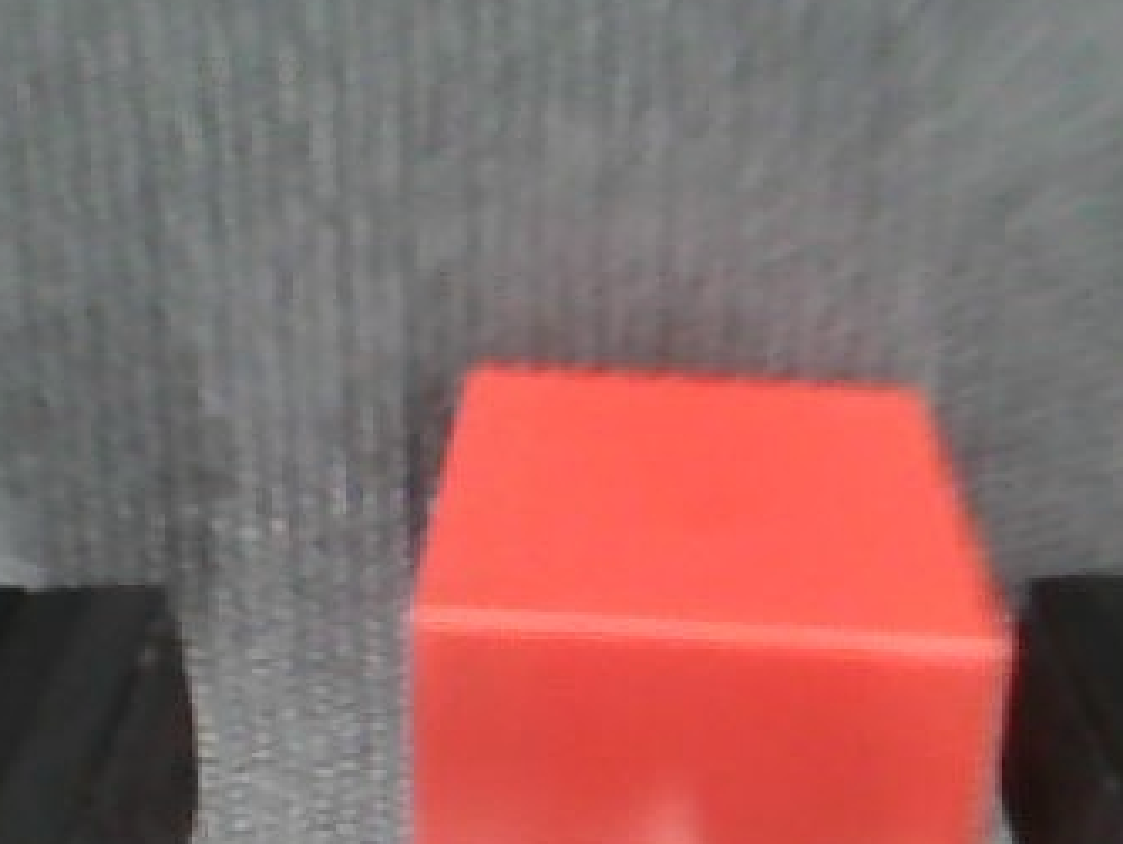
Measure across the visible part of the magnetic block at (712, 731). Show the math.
Real size ≈ 3.1 cm
Opposite edges: (415, 713), (996, 749)
Size in pixels = √((996 - 415)² + (749 - 713)²) = 582 px
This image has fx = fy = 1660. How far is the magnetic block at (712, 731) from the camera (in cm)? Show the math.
Depth = focal length × real size / size in pixels = 1660 × 3.1 / 582 = 8.8 cm
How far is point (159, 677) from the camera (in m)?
0.109
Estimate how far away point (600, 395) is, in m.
0.116
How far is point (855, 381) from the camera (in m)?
0.119
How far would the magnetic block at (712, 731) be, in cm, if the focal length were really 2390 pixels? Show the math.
Depth = focal length × real size / size in pixels = 2390 × 3.1 / 582 = 12.7 cm
